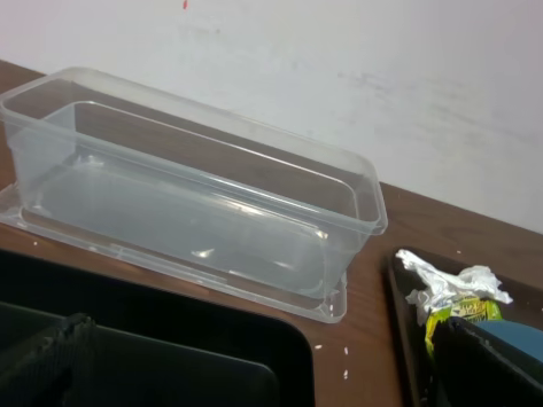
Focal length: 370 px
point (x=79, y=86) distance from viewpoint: 368 mm.
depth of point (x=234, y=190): 277 mm.
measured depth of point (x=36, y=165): 299 mm.
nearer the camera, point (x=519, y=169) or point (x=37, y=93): Point (x=37, y=93).
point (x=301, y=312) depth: 325 mm.
